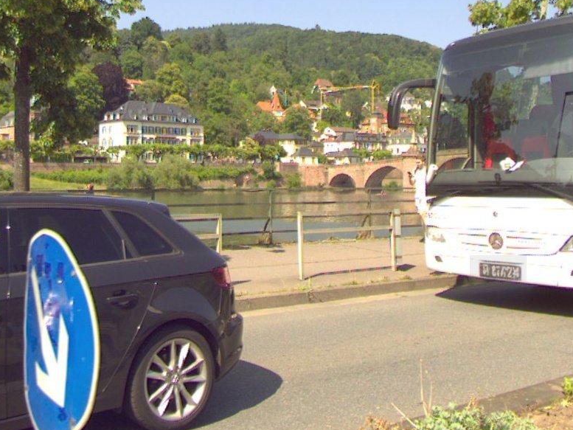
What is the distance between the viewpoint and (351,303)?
9.48m

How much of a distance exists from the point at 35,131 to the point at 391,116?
221 inches

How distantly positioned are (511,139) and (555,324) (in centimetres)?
306

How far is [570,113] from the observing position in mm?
10776

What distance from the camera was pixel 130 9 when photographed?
10397 mm

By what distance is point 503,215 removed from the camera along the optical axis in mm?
9002

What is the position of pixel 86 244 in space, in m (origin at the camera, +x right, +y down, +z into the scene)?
(-0.57, 0.08, 2.02)

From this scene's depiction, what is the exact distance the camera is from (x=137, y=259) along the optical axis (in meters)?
4.41

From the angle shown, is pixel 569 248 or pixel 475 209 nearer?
pixel 569 248

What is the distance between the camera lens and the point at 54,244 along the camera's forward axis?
2.03m

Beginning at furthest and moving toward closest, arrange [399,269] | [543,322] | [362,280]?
1. [399,269]
2. [362,280]
3. [543,322]

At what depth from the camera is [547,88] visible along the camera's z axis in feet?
38.7

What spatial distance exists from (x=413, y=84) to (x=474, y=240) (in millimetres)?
2191

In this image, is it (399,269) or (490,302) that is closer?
(490,302)

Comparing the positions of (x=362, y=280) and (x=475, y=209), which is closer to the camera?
(x=475, y=209)

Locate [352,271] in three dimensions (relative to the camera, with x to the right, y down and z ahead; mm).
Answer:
(949, 808, 11484)

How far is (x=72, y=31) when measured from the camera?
10.4 meters

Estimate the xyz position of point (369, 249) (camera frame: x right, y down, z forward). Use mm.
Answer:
(1471, 600, 13995)

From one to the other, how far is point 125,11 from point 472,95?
509 cm

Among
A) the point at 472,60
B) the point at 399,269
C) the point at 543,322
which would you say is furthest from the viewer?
the point at 399,269

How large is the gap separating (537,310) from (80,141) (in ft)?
21.5

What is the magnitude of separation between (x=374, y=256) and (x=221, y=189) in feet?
9.70

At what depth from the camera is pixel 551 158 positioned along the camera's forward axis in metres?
10.4
